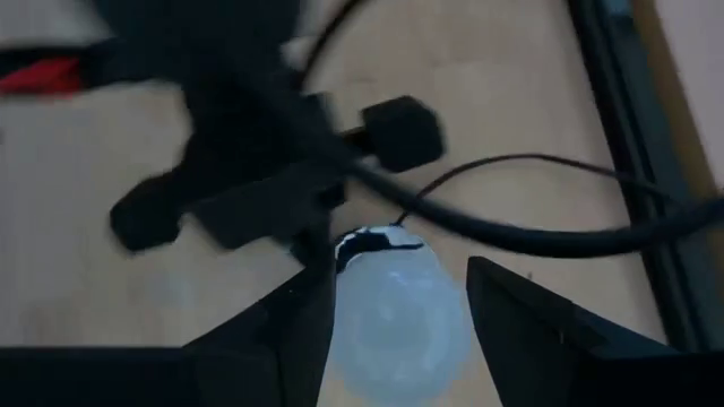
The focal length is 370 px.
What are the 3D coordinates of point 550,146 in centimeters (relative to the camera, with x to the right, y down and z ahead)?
(14.8, -4.7, 29.3)

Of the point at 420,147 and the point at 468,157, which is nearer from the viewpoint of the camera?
the point at 420,147

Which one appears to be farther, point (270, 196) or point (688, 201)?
point (688, 201)

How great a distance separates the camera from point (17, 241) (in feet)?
0.926

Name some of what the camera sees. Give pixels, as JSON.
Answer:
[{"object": "black cord", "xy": [532, 235]}]

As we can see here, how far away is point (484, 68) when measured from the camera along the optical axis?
302mm

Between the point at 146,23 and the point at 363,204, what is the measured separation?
202 millimetres

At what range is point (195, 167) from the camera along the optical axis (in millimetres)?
161

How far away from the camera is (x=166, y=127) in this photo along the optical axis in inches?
11.59

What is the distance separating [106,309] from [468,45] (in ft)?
1.158

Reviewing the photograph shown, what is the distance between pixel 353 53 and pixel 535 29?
15.4 cm

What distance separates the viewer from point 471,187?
28.9cm

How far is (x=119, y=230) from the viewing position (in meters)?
0.196

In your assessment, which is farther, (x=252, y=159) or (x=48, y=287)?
(x=48, y=287)

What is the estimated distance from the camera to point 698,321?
26.6 centimetres

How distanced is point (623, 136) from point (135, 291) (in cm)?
39.1

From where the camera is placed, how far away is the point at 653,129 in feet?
0.936

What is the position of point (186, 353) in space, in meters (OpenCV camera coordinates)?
(-0.017, 0.014, 0.035)
